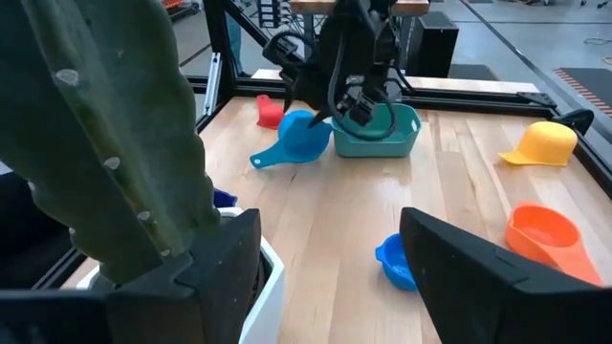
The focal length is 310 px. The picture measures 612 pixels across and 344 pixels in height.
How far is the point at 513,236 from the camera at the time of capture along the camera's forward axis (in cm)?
37.8

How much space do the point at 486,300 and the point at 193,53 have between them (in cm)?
404.8

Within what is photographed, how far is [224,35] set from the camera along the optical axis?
0.710 m

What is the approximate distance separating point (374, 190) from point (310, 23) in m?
1.858

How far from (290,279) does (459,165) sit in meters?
0.359

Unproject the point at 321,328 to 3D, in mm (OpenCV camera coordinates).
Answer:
(18, 167, 321)

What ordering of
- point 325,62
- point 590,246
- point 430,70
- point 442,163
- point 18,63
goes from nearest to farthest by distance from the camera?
point 18,63
point 325,62
point 590,246
point 442,163
point 430,70

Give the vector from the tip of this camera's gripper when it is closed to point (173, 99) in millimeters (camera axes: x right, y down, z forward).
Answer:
(-67, -49, 23)

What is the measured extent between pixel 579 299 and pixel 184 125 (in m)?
0.143

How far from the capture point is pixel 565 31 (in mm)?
4013

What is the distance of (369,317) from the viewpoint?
0.328m

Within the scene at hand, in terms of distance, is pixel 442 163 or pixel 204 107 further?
pixel 204 107

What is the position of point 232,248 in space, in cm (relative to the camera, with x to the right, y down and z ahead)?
(-1.7, 1.9, 7.3)

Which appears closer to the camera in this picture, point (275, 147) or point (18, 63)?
point (18, 63)

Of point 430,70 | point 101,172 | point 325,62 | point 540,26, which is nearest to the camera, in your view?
point 101,172

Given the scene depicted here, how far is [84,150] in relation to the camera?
0.362ft

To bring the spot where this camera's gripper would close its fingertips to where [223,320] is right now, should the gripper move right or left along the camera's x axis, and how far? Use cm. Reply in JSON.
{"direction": "left", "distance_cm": 2.9}

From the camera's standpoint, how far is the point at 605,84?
2.690m

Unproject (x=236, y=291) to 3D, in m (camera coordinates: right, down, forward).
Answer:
(-0.017, 0.031, 0.077)

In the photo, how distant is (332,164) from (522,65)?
12.044 feet

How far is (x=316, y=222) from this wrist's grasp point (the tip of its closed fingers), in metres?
0.335

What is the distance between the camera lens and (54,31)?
0.084 metres

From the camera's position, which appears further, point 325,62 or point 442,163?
point 442,163

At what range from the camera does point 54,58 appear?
0.085m

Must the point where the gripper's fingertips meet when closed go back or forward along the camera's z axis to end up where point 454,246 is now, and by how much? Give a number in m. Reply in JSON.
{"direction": "back", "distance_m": 0.035}

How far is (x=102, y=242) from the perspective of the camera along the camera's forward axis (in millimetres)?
156

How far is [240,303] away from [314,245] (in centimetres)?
33.4
